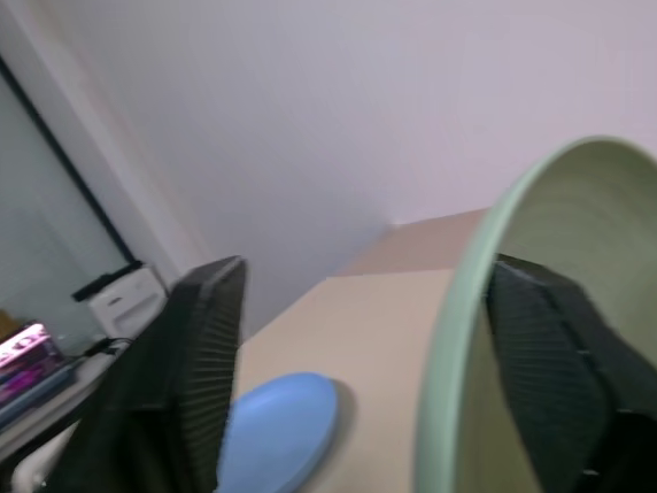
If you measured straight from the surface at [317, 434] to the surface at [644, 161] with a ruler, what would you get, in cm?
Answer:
roughly 34.7 cm
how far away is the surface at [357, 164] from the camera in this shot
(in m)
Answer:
The surface at [357, 164] sits about 0.886 m away.
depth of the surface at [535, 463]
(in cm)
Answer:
Somewhere near 7.5 cm.
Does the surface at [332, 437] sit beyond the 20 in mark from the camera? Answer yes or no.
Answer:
No
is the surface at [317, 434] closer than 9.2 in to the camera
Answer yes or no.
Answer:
No
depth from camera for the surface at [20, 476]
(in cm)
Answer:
The depth is 21.9 cm.
